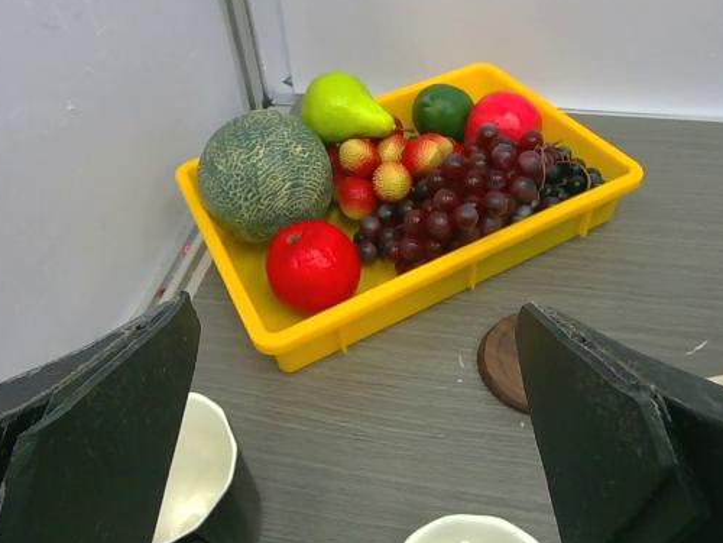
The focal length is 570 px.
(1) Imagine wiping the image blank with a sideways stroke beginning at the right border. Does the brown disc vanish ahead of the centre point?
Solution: yes
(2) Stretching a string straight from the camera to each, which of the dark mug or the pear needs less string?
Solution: the dark mug
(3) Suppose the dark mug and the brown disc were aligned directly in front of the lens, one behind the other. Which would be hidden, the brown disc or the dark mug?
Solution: the brown disc
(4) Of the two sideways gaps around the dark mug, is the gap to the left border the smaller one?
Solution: yes
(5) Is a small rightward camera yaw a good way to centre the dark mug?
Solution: no
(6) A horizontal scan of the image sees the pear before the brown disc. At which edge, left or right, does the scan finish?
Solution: right
